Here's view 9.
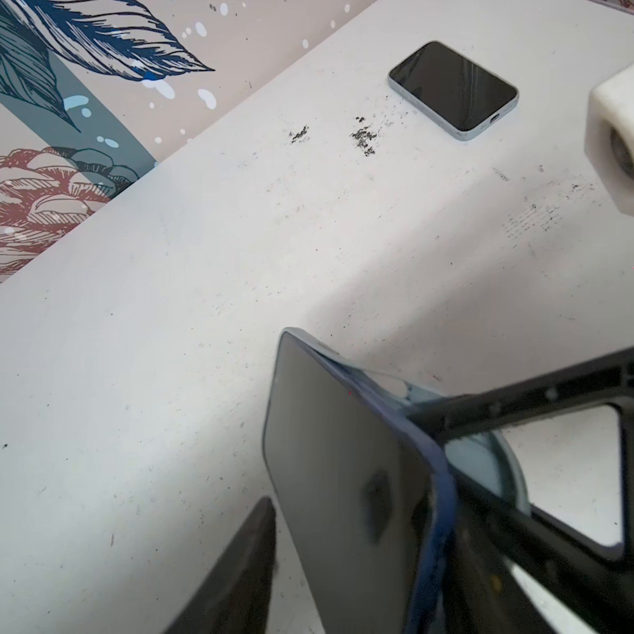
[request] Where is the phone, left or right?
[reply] right
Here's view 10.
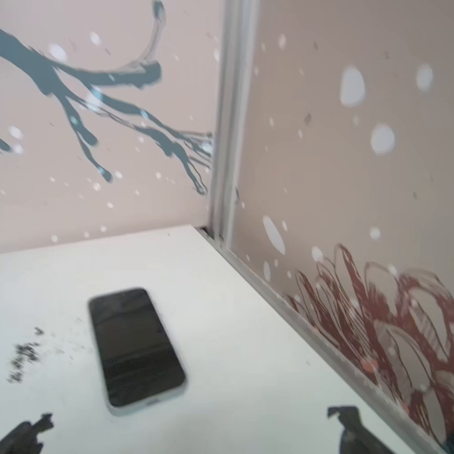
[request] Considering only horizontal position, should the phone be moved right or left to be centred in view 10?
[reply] right
